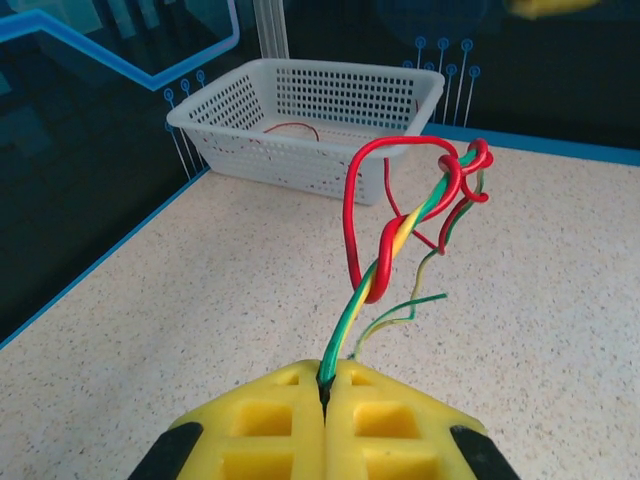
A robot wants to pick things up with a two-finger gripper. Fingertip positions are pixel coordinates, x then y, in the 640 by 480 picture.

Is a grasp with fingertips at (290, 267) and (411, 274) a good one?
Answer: Yes

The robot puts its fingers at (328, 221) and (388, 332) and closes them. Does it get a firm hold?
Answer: Yes

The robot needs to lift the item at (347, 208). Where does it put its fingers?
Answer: [[319, 271], [381, 269]]

